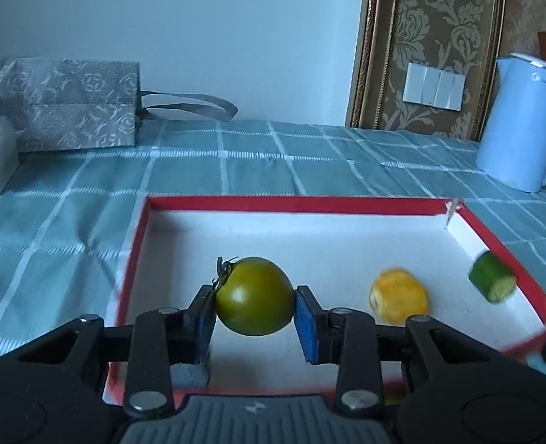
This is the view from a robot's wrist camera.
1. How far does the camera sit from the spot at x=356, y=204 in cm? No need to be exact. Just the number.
34
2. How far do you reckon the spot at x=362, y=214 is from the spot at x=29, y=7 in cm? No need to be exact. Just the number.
77
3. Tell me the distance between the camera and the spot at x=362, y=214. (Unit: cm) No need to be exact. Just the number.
35
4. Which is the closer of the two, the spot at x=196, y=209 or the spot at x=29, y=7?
spot at x=196, y=209
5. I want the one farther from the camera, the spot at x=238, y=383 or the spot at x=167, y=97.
spot at x=167, y=97
